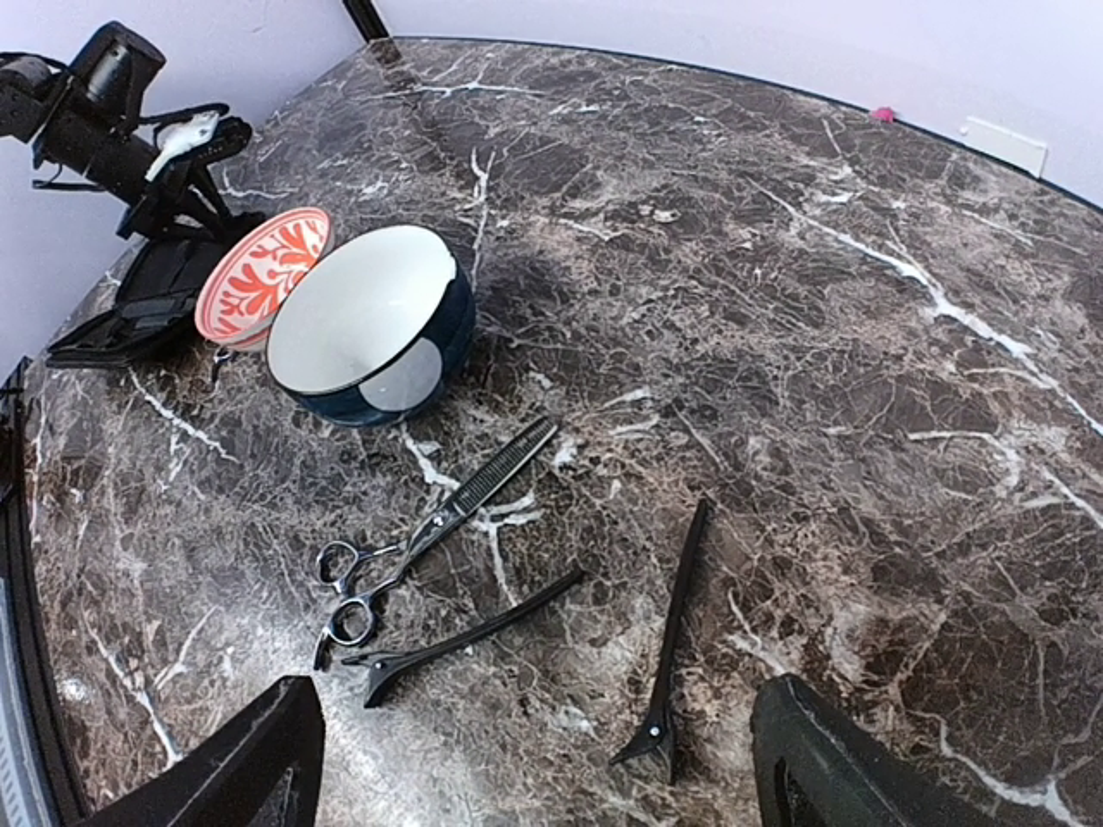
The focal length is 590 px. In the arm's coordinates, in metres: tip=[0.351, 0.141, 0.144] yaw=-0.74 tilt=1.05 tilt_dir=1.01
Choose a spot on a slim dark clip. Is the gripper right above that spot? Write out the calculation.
Slim dark clip: pixel (652, 739)
Going straight down, the gripper lands at: (638, 732)
Offset right in the image ~ 0.005 m
Offset up in the image ~ -0.002 m
Image right, in the arm's axes = (cos(yaw), sin(yaw)) = (cos(-0.74), sin(-0.74)) = (0.738, -0.674)
Image up, in the arm's axes = (-sin(yaw), cos(yaw)) = (0.674, 0.738)
Move = offset right * image right + offset up * image up = 0.005 * (0.738, -0.674) + (-0.002) * (0.674, 0.738) = (0.002, -0.005) m
Goal = tip + move = (0.351, 0.141) + (0.002, -0.005) = (0.353, 0.136) m
Distance to move = sqrt(0.002**2 + (-0.005)**2) = 0.005 m
Lined up (within 0.02 m)? 0.005 < 0.02, so yes
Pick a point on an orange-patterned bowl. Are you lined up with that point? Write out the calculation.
Orange-patterned bowl: pixel (259, 274)
Going straight down, the gripper lands at: (638, 732)
Offset right in the image ~ -0.244 m
Offset up in the image ~ 0.296 m
Image right, in the arm's axes = (cos(yaw), sin(yaw)) = (cos(-0.74), sin(-0.74)) = (0.738, -0.674)
Image up, in the arm's axes = (-sin(yaw), cos(yaw)) = (0.674, 0.738)
Move = offset right * image right + offset up * image up = -0.244 * (0.738, -0.674) + 0.296 * (0.674, 0.738) = (0.019, 0.383) m
Goal = tip + move = (0.351, 0.141) + (0.019, 0.383) = (0.370, 0.524) m
Distance to move = sqrt(0.019**2 + 0.383**2) = 0.383 m
Lined up (within 0.02 m)? 0.383 >= 0.02, so no
